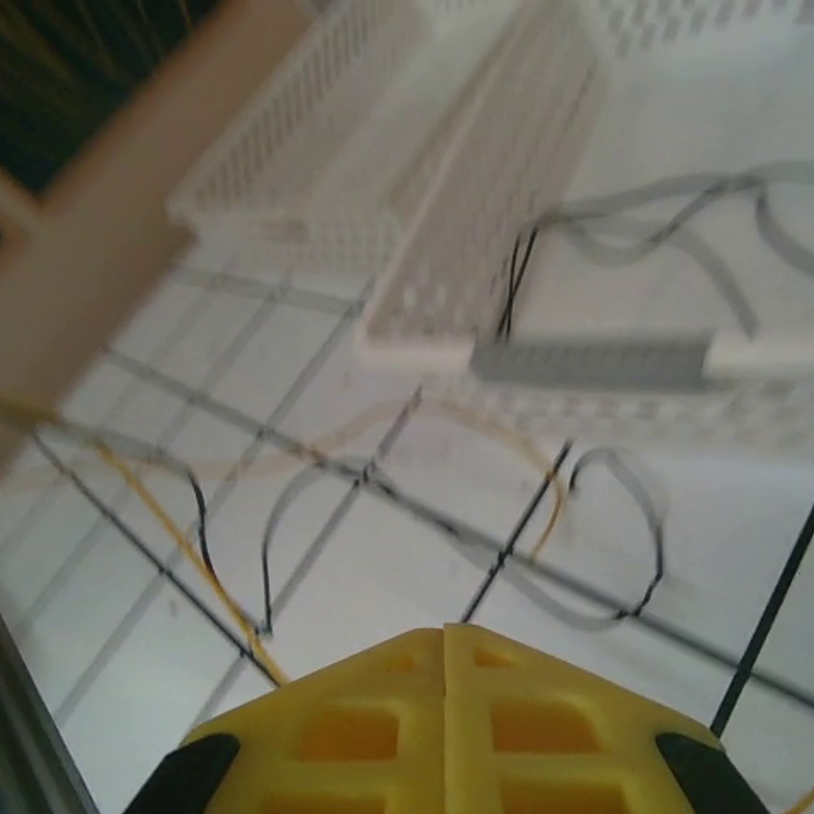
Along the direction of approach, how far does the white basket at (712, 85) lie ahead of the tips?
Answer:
approx. 13.7 inches
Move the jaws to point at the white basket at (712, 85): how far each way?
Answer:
6.1 inches right, then 2.8 inches up
